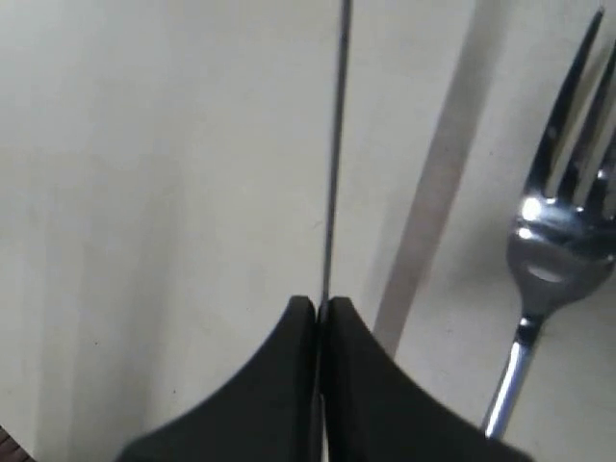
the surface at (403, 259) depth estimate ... 143 millimeters.
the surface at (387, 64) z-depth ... 137 millimeters.
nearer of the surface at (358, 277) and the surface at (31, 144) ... The surface at (358, 277).
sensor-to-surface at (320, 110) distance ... 151 millimeters.
